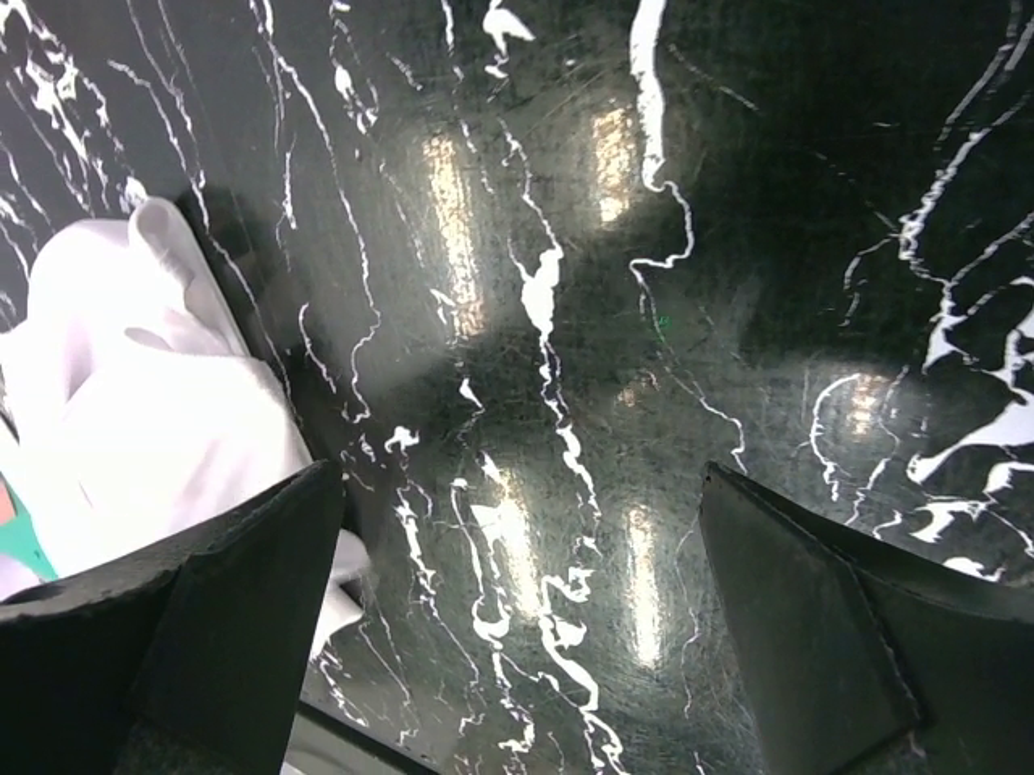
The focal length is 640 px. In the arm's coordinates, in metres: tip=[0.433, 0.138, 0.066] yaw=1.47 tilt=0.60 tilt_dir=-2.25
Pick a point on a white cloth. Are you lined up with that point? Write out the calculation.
White cloth: at (152, 427)
Going straight down, the gripper lands at: (609, 373)
Gap right in the image ≈ -0.225 m
Gap up in the image ≈ -0.079 m
Image right, in the arm's axes = (cos(yaw), sin(yaw)) = (cos(1.47), sin(1.47)) = (0.101, 0.995)
Image up, in the arm's axes = (-sin(yaw), cos(yaw)) = (-0.995, 0.101)
Move = gap right × image right + gap up × image up = -0.225 × (0.101, 0.995) + (-0.079) × (-0.995, 0.101) = (0.056, -0.232) m
New position = tip + move = (0.433, 0.138) + (0.056, -0.232) = (0.489, -0.094) m
Length of the move = √(0.056² + (-0.232)²) = 0.239 m
Lined up (within 0.02 m)? 0.239 ≥ 0.02, so no
